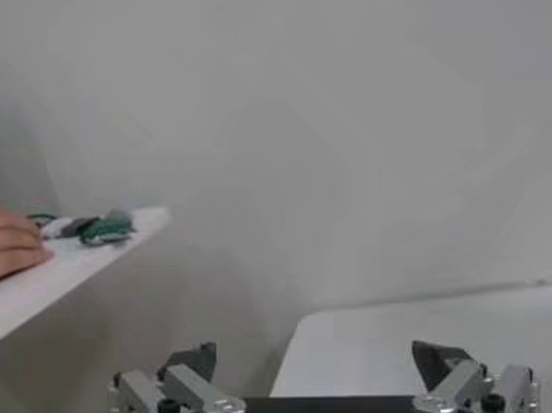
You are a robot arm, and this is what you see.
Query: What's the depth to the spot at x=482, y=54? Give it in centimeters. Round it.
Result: Maybe 57 centimeters.
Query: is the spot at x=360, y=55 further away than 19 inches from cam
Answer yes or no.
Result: Yes
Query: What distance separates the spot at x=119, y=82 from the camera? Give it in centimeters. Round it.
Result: Estimated at 69 centimeters.
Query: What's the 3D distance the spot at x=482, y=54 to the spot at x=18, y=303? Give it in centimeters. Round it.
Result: Looks like 54 centimeters.
